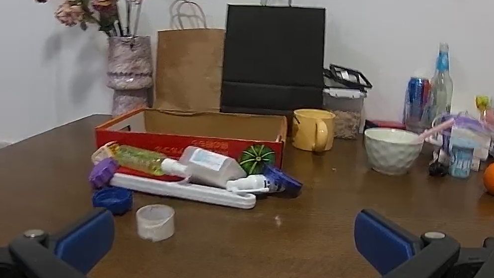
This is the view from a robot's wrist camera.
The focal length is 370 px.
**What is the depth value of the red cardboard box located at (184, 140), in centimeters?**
The red cardboard box located at (184, 140) sits about 60 cm away.

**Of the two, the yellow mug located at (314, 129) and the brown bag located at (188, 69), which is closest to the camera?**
That would be the yellow mug.

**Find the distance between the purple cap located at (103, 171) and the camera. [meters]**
Estimated at 0.52 m.

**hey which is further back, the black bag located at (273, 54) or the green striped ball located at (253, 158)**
It's the black bag.

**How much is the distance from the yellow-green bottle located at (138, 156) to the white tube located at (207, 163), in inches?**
It comes to 4 in.

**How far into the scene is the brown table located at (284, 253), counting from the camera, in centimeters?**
That's 39 cm.

